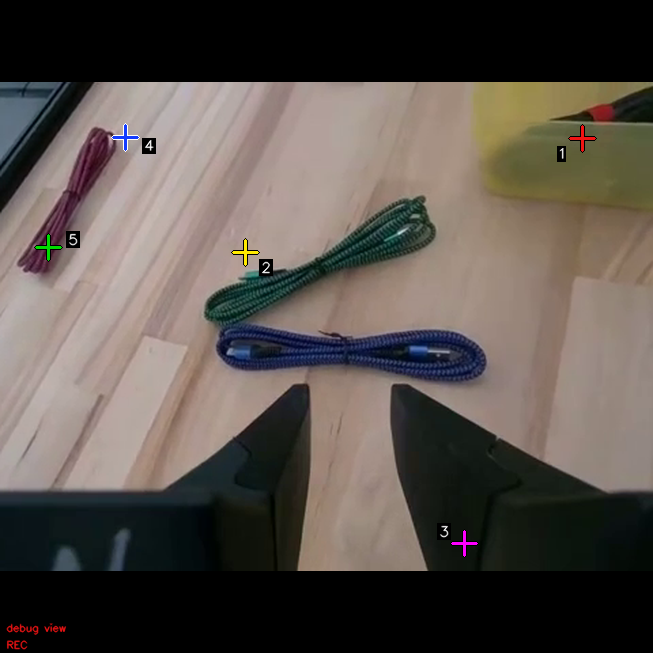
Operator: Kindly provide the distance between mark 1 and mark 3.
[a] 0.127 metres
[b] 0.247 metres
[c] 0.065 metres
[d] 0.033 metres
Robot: [b]
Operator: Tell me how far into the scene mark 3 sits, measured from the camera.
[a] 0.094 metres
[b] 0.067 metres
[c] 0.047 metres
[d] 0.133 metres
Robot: [b]
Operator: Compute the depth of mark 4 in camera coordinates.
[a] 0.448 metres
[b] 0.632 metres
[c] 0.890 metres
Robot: [a]
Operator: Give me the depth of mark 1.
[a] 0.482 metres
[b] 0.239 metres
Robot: [b]
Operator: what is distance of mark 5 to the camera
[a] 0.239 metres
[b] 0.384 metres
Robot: [b]
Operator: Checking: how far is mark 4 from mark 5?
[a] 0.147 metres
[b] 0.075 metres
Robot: [a]
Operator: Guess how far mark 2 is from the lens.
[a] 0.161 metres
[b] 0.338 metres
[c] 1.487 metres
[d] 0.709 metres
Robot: [b]
